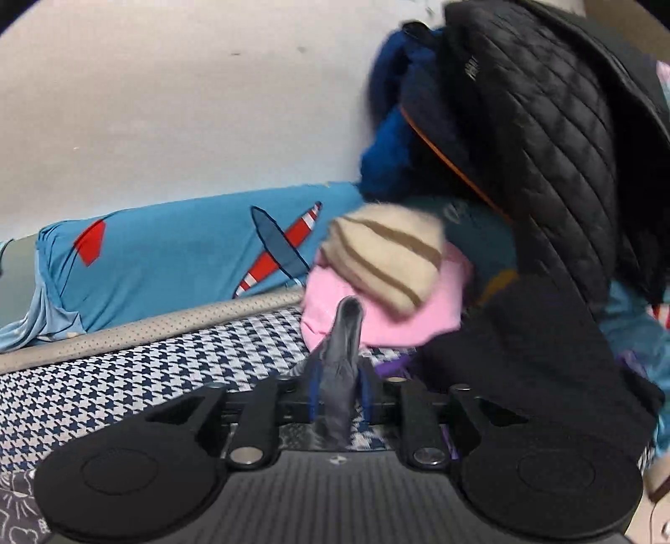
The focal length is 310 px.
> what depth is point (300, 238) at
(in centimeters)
Approx. 50.2cm
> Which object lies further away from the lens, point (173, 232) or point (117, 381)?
Point (173, 232)
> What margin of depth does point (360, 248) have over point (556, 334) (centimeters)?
Approx. 18.4cm
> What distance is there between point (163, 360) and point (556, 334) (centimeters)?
Approx. 42.7cm
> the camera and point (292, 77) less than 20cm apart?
No
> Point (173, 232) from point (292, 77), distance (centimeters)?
Approx. 34.8cm
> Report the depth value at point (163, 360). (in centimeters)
Approx. 33.9cm
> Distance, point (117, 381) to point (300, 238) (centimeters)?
Approx. 34.9cm
